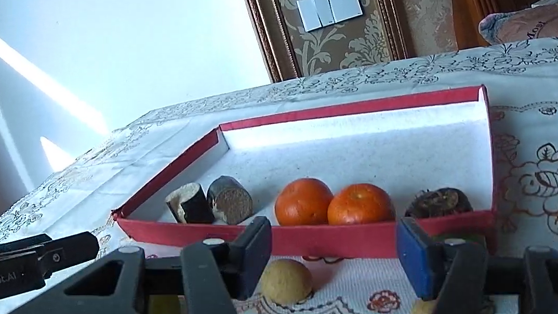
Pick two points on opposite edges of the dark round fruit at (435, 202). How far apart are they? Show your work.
Physical size ≈ 3.7 cm
Endpoints: (407, 208), (467, 197)
Size in pixels = √((467 − 407)² + (208 − 197)²) = 61 px
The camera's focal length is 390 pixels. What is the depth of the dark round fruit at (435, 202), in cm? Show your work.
Depth = focal length × physical size / size in pixels = 390 × 3.7 / 61 = 23.7 cm
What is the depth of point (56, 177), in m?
0.615
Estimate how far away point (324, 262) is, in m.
0.242
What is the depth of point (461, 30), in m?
1.211
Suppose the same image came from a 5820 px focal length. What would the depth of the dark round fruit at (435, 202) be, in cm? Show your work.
Depth = focal length × physical size / size in pixels = 5820 × 3.7 / 61 = 353.0 cm
